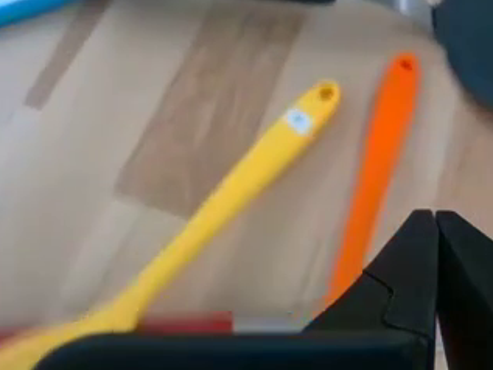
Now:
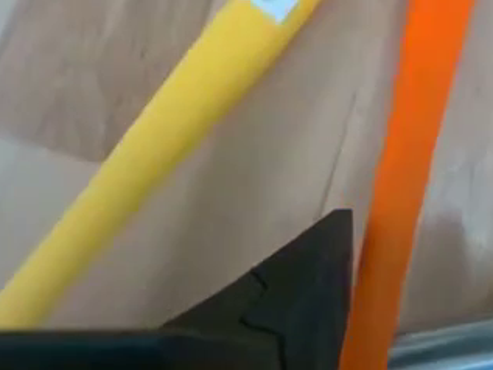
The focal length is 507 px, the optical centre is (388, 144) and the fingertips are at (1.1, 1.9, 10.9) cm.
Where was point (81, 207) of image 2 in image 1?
[178, 241]
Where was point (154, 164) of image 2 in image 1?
[227, 214]
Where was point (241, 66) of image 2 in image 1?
[282, 158]
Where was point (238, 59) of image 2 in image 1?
[279, 155]
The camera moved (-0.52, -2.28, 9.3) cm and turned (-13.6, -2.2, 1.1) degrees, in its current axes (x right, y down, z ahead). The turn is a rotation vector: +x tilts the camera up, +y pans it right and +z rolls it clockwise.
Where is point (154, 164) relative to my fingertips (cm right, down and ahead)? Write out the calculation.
Match in image 1: (227, 214)
Lens distortion: small
Without the rotation = (227, 214) rotated by (13.6, 2.2, -1.1) degrees = (249, 96)
Shift in x = 249 - 154 = 95 px
Pixels from centre = 249 - 388 = -139 px
Depth = (focal length · move right - pixels from centre · move ahead) / shift = (507 · (-0.52) - (-139) · 9.3) / 95 = (-263.64 - (-1292.7)) / 95 = 1029.06 / 95 = 10.8 cm
Right of the camera = (x - centre x) · depth / focal length = (154 - 388) · 10.8 / 507 = -5.0 cm
Down from the camera = (y - centre y) · depth / focal length = (164 - 144) · 10.8 / 507 = 0.4 cm
Offset = (right, down, depth) - fingertips = (-5.0, 0.4, 10.8) - (1.1, 1.9, 10.9) = (-6.1, -1.5, -0.1) cm
Would the fingertips close on that exact spot? no
